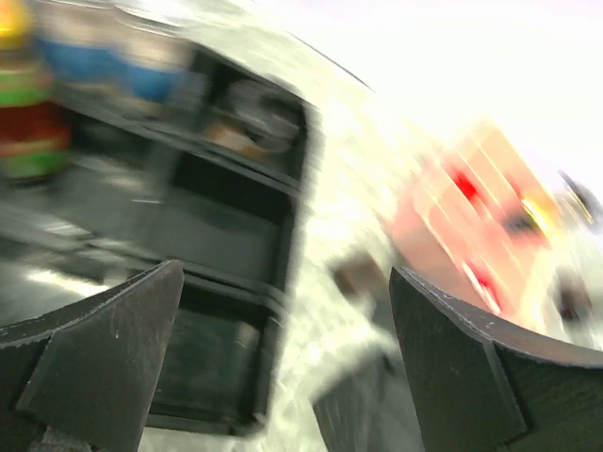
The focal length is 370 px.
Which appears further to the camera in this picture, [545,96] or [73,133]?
[545,96]

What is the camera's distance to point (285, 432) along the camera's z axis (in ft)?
1.303

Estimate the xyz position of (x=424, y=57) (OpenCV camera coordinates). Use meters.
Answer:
(0.196, -0.269, 0.578)

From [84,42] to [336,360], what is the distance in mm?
421

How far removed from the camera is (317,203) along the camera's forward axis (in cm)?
50.8

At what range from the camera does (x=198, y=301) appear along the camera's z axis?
383 millimetres

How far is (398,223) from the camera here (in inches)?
20.36

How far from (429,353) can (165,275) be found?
3.56 inches

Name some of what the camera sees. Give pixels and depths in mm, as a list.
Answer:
- black tray (236, 216): 440 mm

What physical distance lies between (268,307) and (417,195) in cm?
25.9

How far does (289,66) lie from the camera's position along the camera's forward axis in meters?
0.560

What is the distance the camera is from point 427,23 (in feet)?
1.735

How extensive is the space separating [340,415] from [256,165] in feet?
0.929

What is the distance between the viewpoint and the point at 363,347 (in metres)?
0.474

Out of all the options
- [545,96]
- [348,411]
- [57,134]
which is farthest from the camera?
[545,96]

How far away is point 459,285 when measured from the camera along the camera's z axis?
1.678ft

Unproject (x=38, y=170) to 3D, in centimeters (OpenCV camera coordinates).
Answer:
(-23.8, -5.2, 33.2)

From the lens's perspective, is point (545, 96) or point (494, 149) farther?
point (494, 149)
